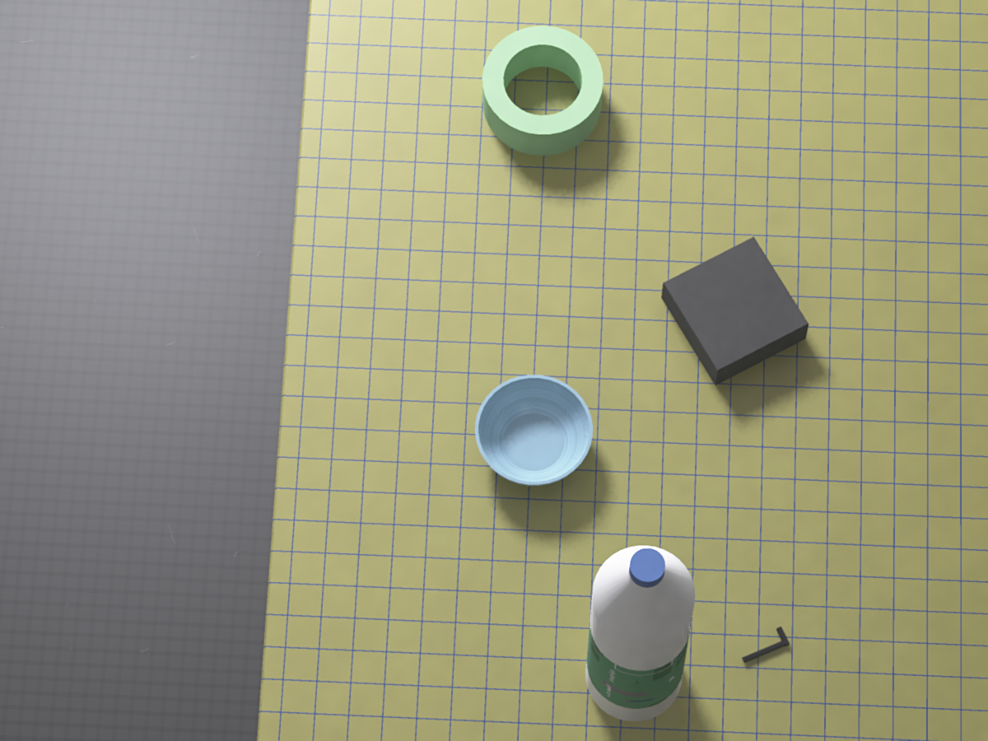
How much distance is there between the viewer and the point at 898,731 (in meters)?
3.394

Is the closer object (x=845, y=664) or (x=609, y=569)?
(x=609, y=569)

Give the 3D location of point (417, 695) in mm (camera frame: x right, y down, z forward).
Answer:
(-70, 296, 3405)

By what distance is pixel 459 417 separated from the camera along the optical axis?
3.507 m

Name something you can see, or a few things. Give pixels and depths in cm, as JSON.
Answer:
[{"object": "bowl", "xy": [533, 430], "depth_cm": 349.8}, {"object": "bottle", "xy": [639, 632], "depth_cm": 317.3}]

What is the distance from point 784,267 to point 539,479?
1.057 feet

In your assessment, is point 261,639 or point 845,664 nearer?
point 845,664

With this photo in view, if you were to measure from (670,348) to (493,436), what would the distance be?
0.630 feet

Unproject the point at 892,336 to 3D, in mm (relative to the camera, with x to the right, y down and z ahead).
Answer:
(377, -32, 3538)

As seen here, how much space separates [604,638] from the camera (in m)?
3.217

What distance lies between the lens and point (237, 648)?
4083mm

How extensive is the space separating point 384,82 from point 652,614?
2.370 ft

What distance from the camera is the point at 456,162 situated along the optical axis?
3.605 metres

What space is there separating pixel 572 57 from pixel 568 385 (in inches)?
13.23

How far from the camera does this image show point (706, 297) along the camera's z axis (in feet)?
11.521

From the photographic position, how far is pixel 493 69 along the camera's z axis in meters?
3.589

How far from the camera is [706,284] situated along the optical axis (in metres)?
3.517

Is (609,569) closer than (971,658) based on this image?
Yes
